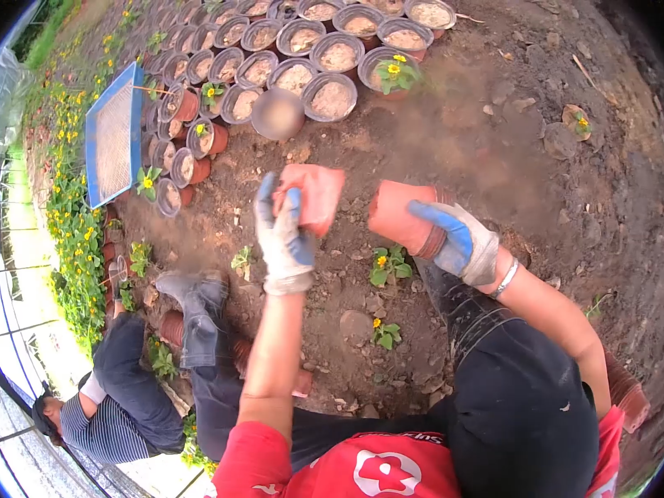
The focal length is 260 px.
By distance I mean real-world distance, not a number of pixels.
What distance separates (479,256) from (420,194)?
0.105m

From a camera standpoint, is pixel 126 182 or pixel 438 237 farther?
pixel 126 182

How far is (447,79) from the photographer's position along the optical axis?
14.77 inches

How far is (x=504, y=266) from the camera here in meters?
0.247

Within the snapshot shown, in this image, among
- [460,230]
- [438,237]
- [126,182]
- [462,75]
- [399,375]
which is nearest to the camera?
[460,230]

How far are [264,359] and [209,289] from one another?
337mm

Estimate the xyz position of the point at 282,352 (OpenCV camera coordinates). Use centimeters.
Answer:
(-6.8, 14.4, 33.0)

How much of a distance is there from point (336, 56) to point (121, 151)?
70.0 centimetres

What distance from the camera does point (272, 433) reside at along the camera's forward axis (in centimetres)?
24.5

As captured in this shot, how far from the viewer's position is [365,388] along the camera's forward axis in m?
0.597

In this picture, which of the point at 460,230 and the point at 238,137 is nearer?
the point at 460,230

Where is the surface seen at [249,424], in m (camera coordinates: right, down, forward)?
(-0.100, 0.214, 0.244)

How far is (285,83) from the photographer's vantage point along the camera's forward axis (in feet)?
1.385

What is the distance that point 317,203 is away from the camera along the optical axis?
0.315 m

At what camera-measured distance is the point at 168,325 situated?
24.59 inches

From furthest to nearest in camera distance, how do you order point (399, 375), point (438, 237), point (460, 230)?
point (399, 375) > point (438, 237) > point (460, 230)

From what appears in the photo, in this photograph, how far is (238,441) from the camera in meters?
0.221

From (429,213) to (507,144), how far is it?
0.973 feet

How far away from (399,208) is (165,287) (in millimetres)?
639

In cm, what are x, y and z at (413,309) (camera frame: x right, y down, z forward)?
(16.8, 12.2, 49.3)

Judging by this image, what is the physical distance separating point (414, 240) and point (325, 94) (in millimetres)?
323

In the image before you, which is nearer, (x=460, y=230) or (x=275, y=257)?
(x=460, y=230)

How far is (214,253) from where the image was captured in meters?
0.628
